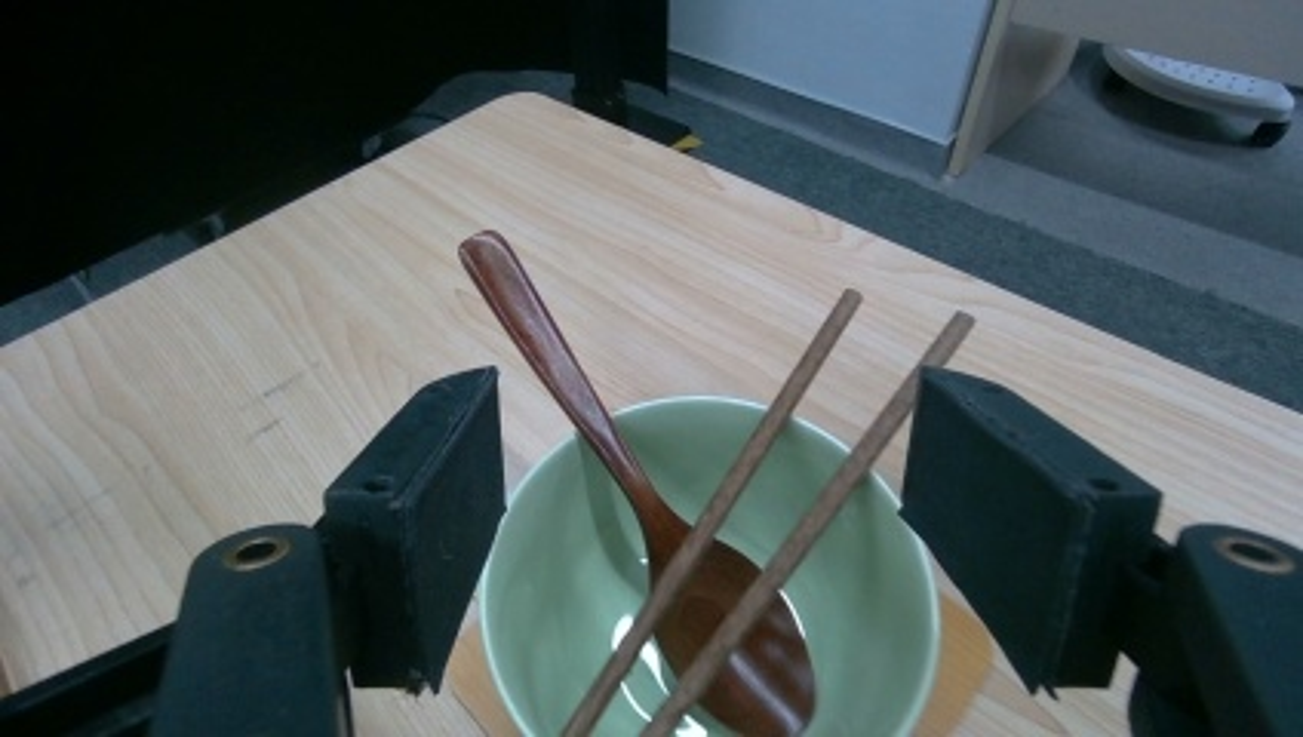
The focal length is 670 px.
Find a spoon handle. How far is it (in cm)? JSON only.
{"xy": [490, 262], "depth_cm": 21.2}
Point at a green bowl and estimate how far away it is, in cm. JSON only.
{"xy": [563, 594], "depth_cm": 22.1}
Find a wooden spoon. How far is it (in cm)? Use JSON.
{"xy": [757, 698], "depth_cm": 19.4}
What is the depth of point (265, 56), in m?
1.238
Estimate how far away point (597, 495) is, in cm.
22.8
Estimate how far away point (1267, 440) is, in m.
0.275
